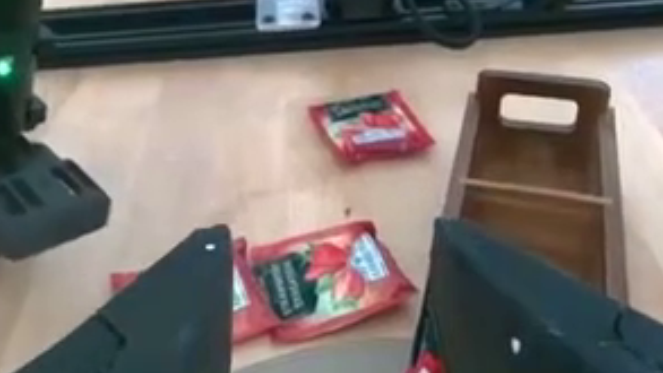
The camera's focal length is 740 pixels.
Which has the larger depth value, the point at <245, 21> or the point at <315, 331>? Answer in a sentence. I think the point at <245, 21>.
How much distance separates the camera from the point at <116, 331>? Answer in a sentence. Its depth is about 7.1 centimeters.
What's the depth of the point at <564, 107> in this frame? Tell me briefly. About 50.3 centimeters from the camera.
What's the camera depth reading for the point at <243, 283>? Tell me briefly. Approximately 38.4 centimeters.
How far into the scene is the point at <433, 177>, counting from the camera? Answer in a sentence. That's 45.3 centimeters.
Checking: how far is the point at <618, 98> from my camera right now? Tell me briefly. Approximately 50.9 centimeters.
